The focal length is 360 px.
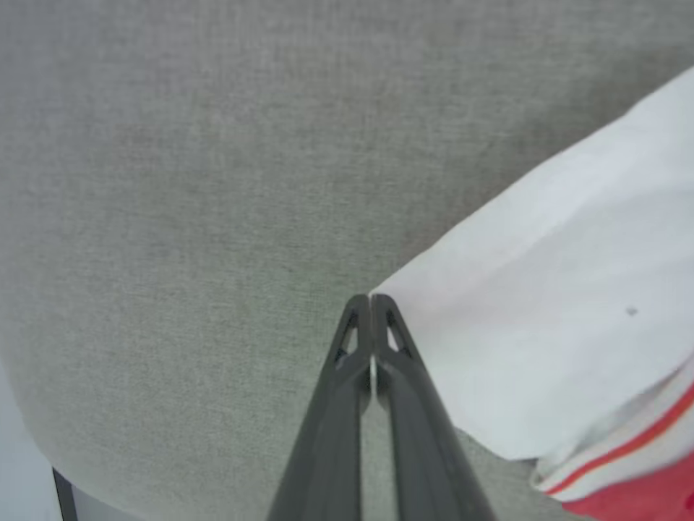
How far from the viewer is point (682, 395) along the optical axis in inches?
4.15

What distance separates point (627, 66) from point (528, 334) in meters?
0.088

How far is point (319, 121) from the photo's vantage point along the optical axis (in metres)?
0.122

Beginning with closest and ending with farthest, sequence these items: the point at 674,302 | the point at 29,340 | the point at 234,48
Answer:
the point at 674,302, the point at 234,48, the point at 29,340

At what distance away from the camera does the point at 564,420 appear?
0.394 ft

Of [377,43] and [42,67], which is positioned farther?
[42,67]

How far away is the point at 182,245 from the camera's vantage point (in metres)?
0.148

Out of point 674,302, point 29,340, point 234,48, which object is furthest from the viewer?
point 29,340

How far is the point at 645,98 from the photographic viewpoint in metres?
0.089

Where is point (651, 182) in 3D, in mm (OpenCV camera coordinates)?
(88, -22, 94)

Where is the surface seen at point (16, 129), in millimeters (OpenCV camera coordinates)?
(-149, -59, 163)

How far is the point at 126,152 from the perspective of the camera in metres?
0.147

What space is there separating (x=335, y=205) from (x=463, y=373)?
7.4 cm

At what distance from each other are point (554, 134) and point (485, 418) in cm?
10.1

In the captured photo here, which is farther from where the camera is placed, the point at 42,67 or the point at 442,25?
the point at 42,67

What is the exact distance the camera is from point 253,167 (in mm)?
132

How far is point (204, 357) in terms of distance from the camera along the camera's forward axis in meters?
0.160

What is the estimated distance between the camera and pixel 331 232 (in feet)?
0.423

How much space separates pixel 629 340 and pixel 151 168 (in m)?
0.183

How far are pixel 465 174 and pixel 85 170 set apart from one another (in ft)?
0.509

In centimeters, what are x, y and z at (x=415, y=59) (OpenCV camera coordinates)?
(2.2, -6.4, 11.0)

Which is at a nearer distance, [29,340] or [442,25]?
[442,25]

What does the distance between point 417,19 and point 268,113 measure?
0.058 meters
